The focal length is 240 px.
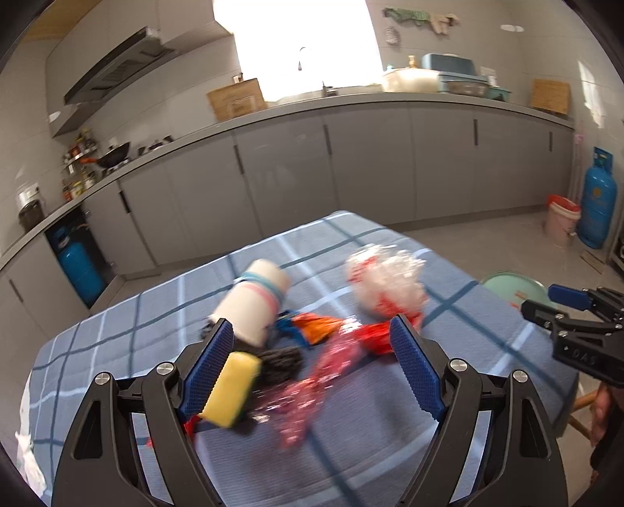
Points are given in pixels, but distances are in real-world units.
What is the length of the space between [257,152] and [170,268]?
968 millimetres

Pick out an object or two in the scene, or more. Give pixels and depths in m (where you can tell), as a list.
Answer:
- crumpled clear plastic ball [384, 282]
- blue gas cylinder [596, 194]
- white paper cup [256, 302]: 0.242 m
- pink bucket [562, 218]
- yellow sponge [231, 388]: 0.171 m
- blue checked tablecloth [351, 448]: 0.153 m

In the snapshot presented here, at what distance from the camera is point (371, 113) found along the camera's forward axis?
94.7 cm

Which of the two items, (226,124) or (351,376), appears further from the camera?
(226,124)

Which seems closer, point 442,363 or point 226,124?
point 442,363

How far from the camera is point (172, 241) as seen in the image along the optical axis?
4.311ft

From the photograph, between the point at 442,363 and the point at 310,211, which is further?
the point at 310,211

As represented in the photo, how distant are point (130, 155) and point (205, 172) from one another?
3.490 feet

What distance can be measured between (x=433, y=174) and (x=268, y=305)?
120.8 centimetres

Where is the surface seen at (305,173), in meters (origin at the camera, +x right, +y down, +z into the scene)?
(-0.016, -0.400, 1.116)

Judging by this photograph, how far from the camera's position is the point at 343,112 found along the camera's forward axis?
950 millimetres

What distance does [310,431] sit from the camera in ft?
0.569

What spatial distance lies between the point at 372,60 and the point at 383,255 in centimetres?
165.5

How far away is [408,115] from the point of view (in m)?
0.939

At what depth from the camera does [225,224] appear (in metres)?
1.257

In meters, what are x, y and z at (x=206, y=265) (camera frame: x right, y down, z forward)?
(-0.195, 0.017, 0.433)

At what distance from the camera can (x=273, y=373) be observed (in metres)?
0.208

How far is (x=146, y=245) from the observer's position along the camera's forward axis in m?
1.321
